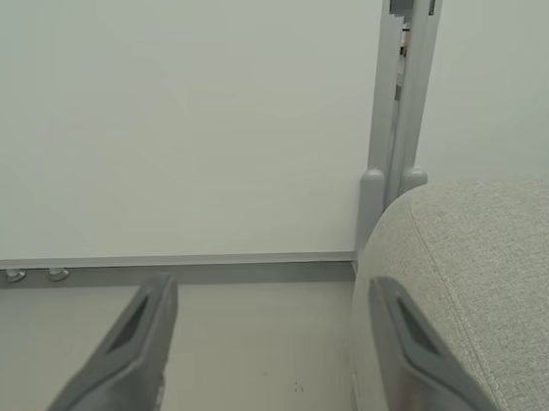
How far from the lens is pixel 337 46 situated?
70.1cm

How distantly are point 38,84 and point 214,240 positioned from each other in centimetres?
36.4

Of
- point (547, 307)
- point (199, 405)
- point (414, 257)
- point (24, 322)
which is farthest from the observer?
point (24, 322)

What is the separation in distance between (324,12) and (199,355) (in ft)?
1.74

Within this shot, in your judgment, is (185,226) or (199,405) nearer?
(199,405)

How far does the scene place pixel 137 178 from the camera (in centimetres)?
78.0

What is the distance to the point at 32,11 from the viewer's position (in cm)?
66.4

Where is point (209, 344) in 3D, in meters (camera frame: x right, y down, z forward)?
(-0.104, 0.225, 0.756)

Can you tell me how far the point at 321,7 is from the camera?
26.74 inches

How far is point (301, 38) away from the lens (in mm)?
696

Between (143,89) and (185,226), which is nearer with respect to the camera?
(143,89)

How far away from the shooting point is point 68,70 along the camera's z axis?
701 millimetres

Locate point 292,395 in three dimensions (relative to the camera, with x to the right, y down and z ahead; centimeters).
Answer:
(2.5, 27.0, 66.2)

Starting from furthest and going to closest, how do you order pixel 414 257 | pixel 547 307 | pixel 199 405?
pixel 199 405, pixel 414 257, pixel 547 307

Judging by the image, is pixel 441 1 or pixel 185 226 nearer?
pixel 441 1

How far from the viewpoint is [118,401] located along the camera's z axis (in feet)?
0.25

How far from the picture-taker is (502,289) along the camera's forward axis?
13.35 inches

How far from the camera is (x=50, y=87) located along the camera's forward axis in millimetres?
710

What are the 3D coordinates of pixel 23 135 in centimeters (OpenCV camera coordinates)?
(-39.0, -10.8, 74.1)

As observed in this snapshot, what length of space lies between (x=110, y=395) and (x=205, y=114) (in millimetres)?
689

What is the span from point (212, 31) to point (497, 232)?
473 millimetres

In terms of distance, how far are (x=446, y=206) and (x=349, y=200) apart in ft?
1.17

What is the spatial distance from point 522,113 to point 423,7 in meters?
0.23
